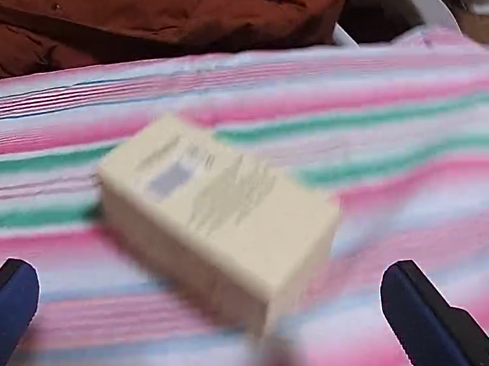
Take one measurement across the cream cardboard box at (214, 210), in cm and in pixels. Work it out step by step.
True size ~ 6.8 cm
Opposite edges: (167, 278), (254, 153)
Apparent size = sqrt((254 - 167)**2 + (278 - 153)**2) = 152 px
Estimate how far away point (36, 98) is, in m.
0.30
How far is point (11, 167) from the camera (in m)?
0.24
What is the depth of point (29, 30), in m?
0.42
